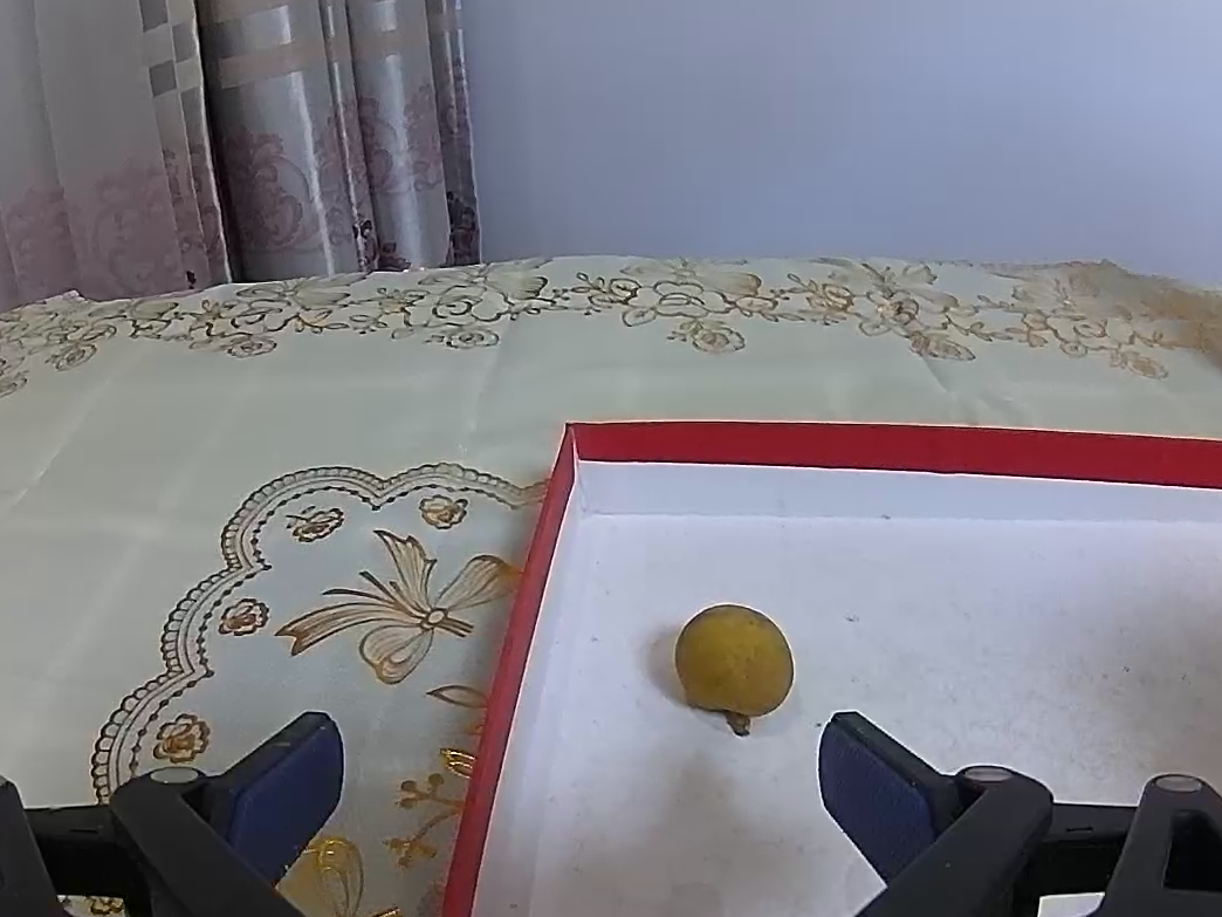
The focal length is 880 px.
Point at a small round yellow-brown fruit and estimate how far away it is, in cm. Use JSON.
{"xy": [729, 654], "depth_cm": 21.5}
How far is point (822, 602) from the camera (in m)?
0.262
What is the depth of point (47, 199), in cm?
65.1
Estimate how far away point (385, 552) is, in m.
0.296
